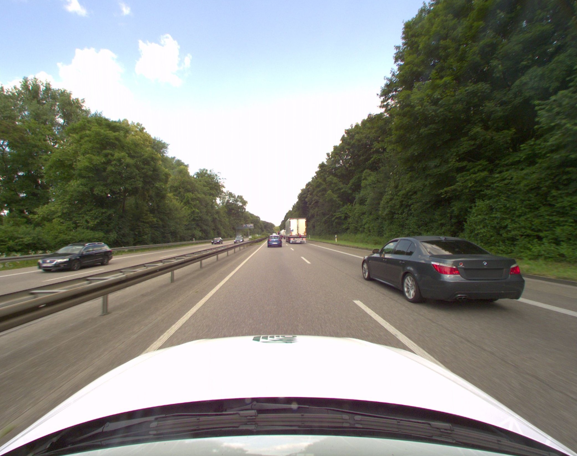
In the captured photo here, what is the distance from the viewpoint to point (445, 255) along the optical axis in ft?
17.0

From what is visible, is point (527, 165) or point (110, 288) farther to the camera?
point (527, 165)

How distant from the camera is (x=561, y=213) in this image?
12.2m

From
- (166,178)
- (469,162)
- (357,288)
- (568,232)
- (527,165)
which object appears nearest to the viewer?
(357,288)

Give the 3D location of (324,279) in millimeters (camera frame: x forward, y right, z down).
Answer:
(8904, 1137, 1681)

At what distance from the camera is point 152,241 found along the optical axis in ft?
129

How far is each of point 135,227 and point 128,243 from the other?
3.90 meters

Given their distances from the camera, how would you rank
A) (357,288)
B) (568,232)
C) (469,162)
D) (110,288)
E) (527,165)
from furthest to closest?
1. (469,162)
2. (527,165)
3. (568,232)
4. (357,288)
5. (110,288)

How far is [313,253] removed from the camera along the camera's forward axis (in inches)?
806

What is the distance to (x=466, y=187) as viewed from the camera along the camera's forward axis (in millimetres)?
16411

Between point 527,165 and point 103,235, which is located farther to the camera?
point 103,235

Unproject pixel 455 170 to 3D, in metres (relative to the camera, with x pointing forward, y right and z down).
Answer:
(18.50, 10.85, -3.69)

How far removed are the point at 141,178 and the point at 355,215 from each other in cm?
2905

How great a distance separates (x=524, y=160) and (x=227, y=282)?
50.8 feet

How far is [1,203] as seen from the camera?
124ft

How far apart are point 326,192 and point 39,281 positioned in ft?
141

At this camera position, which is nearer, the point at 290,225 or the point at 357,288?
the point at 357,288

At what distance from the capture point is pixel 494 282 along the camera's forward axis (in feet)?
14.5

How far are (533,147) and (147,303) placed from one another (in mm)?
18163

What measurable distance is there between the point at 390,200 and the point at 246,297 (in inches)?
854

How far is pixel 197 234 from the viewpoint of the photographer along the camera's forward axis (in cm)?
5752

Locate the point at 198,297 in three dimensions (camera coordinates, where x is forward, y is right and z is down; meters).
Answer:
(6.40, -2.21, 1.69)

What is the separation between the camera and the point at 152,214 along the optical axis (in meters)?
40.4
